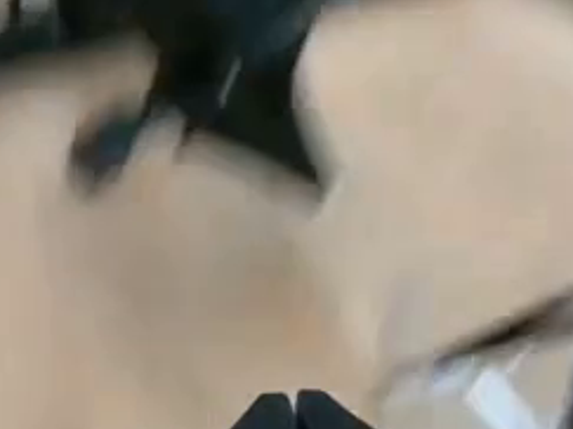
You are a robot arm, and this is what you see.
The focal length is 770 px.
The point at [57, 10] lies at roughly 57.7 cm from the camera.
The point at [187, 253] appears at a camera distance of 41.6 cm.
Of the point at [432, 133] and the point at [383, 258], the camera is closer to the point at [383, 258].
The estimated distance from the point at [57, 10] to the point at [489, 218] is 35.4 cm.
